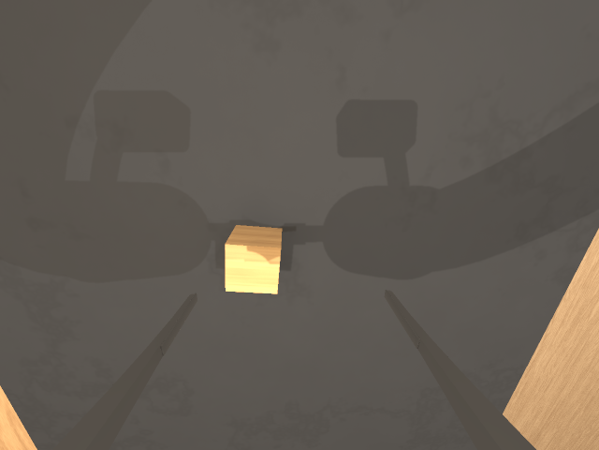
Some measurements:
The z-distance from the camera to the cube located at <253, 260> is 177 mm.
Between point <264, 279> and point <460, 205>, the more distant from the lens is point <460, 205>.
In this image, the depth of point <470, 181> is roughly 208 mm.
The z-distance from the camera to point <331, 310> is 249 mm.
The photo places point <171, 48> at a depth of 163 mm.
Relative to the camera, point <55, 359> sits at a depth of 252 mm.
